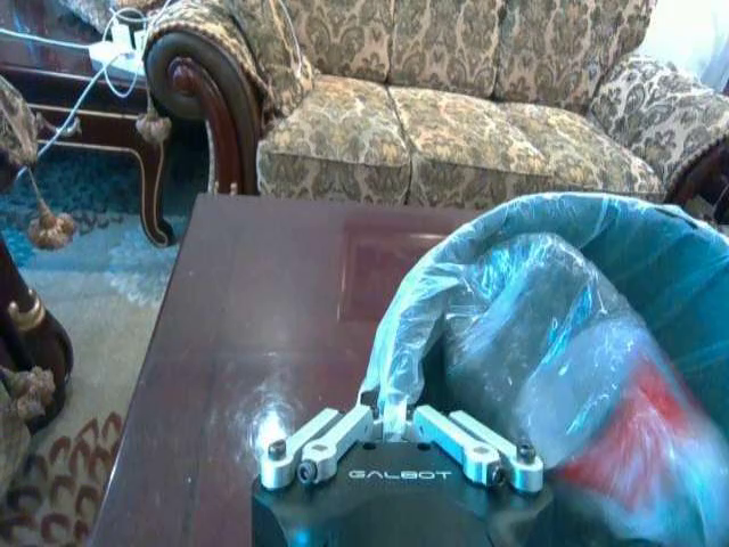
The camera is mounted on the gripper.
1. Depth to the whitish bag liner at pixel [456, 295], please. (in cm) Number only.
21.0
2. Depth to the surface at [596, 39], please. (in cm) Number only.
171.6
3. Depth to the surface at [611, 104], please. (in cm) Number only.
173.9
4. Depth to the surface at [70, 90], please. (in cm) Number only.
110.9
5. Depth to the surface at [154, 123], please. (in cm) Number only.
111.9
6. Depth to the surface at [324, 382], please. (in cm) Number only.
53.6
